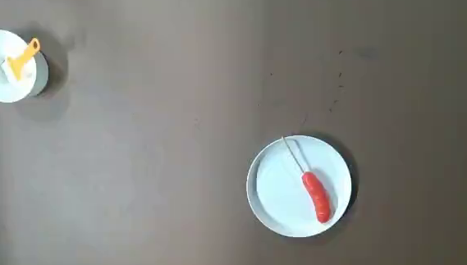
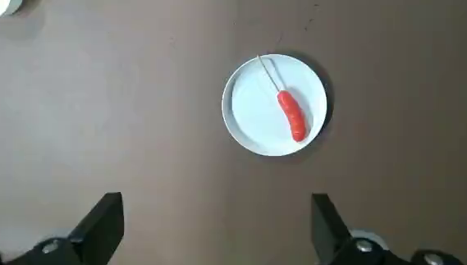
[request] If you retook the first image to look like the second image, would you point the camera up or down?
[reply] Down.
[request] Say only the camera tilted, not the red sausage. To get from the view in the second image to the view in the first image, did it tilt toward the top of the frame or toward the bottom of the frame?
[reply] Toward the top of the frame.
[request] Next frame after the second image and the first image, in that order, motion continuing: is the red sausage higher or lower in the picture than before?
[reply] Lower.
